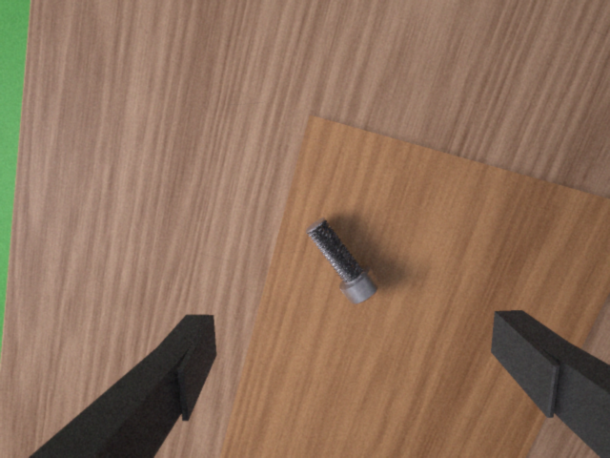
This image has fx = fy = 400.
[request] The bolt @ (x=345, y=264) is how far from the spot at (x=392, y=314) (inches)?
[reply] Around 2.4 in.
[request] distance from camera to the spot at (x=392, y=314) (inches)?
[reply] Around 11.2 in.
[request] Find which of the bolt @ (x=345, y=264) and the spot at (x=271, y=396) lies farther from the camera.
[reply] The spot at (x=271, y=396).
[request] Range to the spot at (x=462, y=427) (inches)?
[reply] Around 12.1 in.
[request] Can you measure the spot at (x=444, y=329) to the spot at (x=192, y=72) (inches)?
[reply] Around 9.7 in.
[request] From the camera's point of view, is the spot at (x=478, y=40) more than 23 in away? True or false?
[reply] False.
